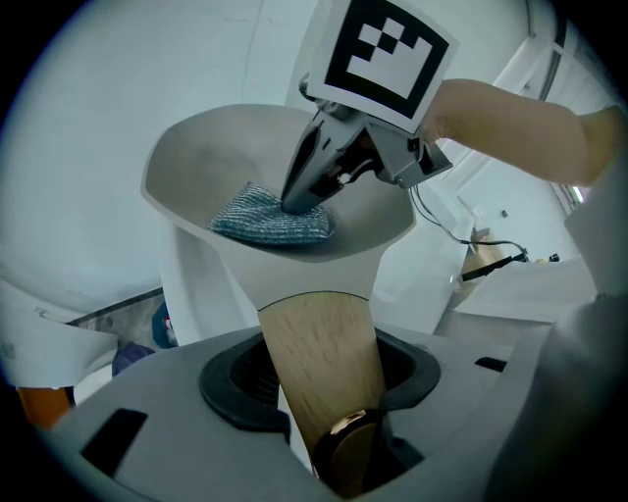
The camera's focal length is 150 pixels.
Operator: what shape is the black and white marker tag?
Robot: roughly square
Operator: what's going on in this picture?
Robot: a gripper with a black and white marker on it is touching a blue-grey striped sponge-like pad inside a pale pan with a wooden-looking handle.
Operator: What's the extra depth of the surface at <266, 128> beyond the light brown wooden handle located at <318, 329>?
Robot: 14.3 centimeters
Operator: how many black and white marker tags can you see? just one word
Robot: one
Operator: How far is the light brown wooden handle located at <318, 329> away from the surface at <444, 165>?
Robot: 18.4 centimeters
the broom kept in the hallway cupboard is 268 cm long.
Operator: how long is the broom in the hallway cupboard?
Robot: the broom is 268 cm long.
